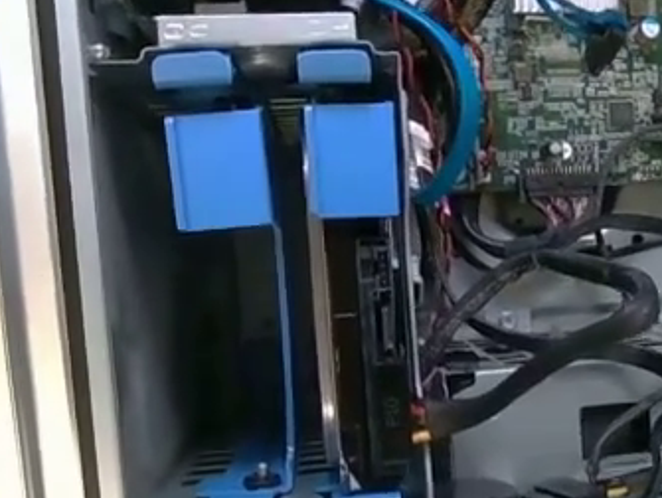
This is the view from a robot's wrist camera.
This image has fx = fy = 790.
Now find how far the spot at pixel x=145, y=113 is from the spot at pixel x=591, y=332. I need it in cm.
14
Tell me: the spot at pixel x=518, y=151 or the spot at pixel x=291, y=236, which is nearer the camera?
spot at pixel x=291, y=236
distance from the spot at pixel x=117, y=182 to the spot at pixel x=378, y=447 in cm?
9
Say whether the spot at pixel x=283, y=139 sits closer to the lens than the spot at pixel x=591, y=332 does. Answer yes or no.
yes
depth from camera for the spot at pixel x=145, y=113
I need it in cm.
21
